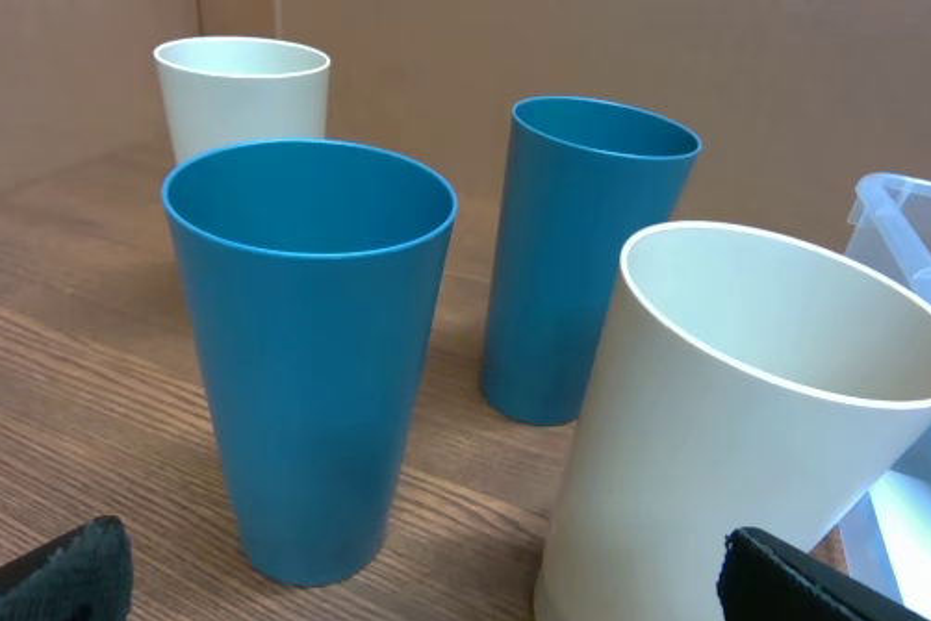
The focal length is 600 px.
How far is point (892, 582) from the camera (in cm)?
28.3
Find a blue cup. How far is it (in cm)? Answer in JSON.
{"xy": [312, 219], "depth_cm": 23.6}
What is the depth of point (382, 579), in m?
0.264
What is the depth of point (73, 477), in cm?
28.9
